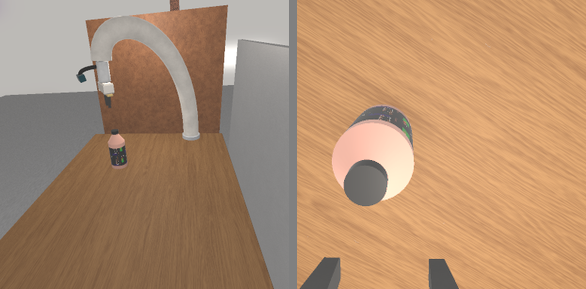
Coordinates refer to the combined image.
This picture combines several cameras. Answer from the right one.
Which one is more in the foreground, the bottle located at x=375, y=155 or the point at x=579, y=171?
the bottle located at x=375, y=155
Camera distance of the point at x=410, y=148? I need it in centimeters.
26.0 cm
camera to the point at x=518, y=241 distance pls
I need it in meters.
0.425 m
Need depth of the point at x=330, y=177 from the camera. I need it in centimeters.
37.6 cm
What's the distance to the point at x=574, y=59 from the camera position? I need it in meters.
0.371 m
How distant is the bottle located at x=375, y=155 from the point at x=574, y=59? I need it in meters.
0.263 m
